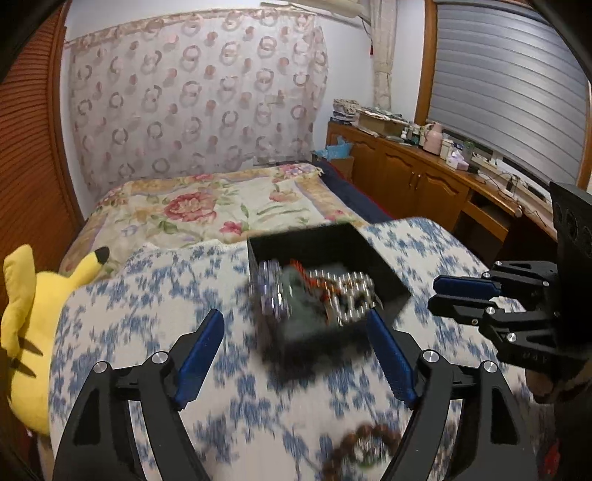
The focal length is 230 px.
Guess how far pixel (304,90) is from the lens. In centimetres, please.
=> Roughly 166.5 cm from the viewpoint.
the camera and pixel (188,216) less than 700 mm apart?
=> No
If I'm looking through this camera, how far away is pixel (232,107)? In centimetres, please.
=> Its depth is about 157.1 cm.
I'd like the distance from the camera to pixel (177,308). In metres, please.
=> 0.223 m, roughly.
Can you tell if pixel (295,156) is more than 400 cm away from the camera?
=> No
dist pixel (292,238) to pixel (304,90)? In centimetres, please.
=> Roughly 200.5 cm.
